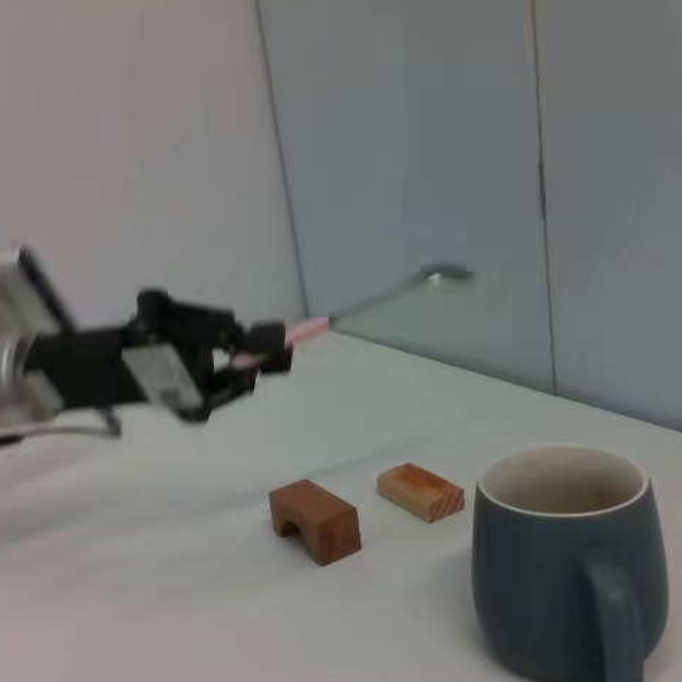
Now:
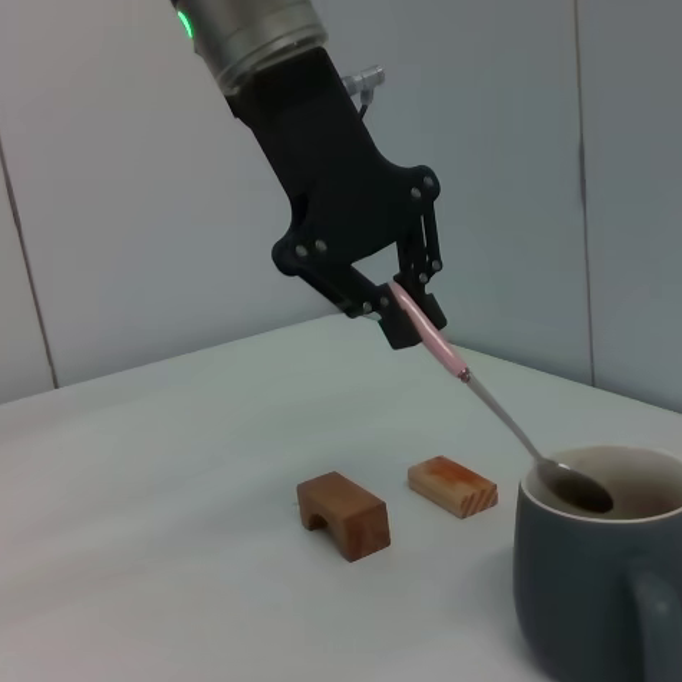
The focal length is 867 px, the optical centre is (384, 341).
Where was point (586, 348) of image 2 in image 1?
[549, 358]
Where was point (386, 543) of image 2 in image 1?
[357, 547]
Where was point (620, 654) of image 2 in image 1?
[576, 642]
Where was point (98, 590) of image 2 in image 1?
[74, 599]
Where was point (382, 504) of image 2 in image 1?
[353, 510]
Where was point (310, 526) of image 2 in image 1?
[282, 532]
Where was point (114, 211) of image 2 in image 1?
[86, 230]
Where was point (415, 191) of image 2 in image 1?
moved
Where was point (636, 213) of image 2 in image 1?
[593, 228]
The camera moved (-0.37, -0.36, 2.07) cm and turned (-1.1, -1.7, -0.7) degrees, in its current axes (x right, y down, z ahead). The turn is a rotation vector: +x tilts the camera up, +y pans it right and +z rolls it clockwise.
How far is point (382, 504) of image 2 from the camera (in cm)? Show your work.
Same point in image 1: (353, 510)
Lens distortion: small
Corrected for the turn = (353, 510) rotated by (1.1, 1.7, 0.7) degrees = (377, 492)
Shift in y = 492 − 504 = -12 px
Pixels from centre = 492 − 341 = 151 px
Depth = (focal length × move down − pixels from centre × move ahead) / shift = (867 × (-0.36) − 151 × 2.07) / (-12) = (-312.12 − 312.57) / (-12) = -624.69 / (-12) = 52.1 cm
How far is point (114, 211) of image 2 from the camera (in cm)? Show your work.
Same point in image 1: (86, 230)
Lens distortion: small
Corrected for the turn = (86, 230) rotated by (1.1, 1.7, 0.7) degrees = (115, 211)
Shift in x = 115 − 114 = 1 px, too small to triangulate
Estimated depth ≈ 92.4 cm
